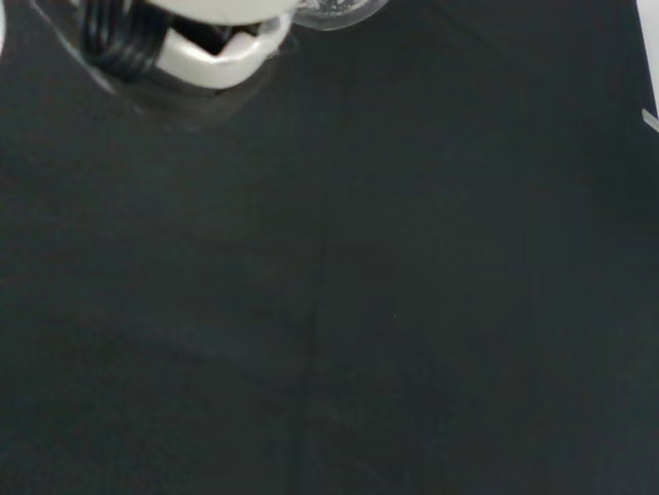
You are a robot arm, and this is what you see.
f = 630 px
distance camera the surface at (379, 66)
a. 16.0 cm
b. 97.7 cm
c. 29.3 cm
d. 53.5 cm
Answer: d
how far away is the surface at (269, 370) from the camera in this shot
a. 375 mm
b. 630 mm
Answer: a
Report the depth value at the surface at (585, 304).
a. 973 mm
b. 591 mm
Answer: b
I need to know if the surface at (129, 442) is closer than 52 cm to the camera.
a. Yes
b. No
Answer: a
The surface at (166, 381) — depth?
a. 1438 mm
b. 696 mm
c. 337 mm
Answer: c
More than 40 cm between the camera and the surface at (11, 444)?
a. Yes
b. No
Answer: b
